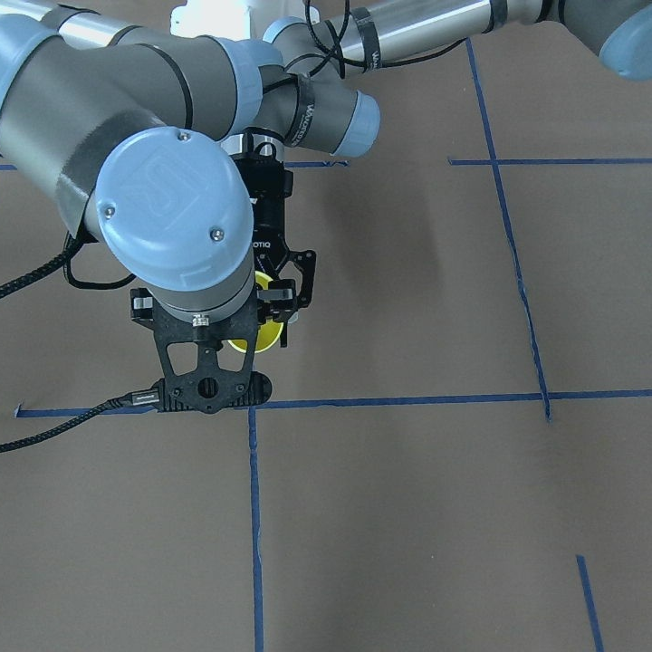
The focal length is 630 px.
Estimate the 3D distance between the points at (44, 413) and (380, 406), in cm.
44.1
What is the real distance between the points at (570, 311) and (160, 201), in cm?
77.4
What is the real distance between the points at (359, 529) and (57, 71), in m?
0.620
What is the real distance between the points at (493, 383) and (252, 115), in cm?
53.7
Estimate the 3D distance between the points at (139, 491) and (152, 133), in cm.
57.1
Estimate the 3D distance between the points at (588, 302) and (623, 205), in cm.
20.3
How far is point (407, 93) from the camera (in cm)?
107.0
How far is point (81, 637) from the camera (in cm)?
71.5
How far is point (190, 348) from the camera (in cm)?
86.3
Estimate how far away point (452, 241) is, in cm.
95.8
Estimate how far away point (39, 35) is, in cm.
34.5
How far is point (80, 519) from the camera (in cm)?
76.6
